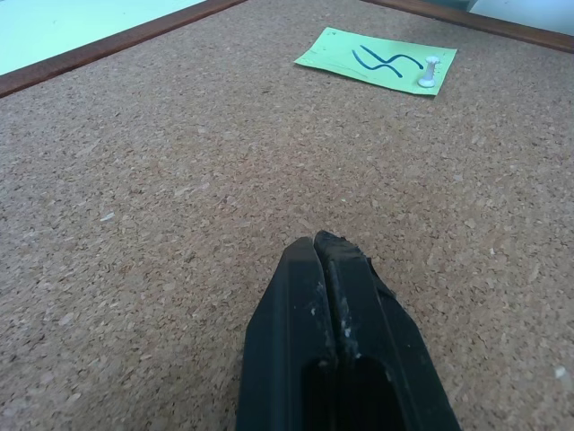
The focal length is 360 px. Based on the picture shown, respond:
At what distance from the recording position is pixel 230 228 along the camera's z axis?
11.2cm

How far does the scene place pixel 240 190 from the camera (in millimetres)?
123

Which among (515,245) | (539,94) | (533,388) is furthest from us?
(539,94)

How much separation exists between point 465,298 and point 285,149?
3.20 inches

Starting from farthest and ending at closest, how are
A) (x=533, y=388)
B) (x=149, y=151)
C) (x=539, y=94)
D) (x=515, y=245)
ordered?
(x=539, y=94), (x=149, y=151), (x=515, y=245), (x=533, y=388)

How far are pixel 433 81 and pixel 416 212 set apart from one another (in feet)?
0.290

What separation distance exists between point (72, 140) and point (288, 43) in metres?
0.125

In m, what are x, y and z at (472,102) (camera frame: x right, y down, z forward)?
(0.085, -0.054, 0.158)

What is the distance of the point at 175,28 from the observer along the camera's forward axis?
0.215 meters

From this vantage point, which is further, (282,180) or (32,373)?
(282,180)

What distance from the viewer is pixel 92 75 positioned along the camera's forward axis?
17.7cm

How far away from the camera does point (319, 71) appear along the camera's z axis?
177mm

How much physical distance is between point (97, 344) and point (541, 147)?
6.65 inches

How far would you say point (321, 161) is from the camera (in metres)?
0.132

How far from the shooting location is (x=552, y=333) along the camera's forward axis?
90 mm

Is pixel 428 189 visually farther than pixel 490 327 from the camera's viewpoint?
Yes

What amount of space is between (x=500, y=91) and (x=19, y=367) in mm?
210

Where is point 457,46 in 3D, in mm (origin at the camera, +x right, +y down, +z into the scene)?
(98, -99, 196)

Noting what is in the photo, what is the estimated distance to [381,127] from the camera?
0.146 metres

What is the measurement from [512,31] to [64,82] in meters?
0.251

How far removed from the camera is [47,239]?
0.361 ft

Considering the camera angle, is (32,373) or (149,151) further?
(149,151)

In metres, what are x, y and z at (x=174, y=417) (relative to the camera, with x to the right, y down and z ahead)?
(-0.025, 0.045, 0.078)
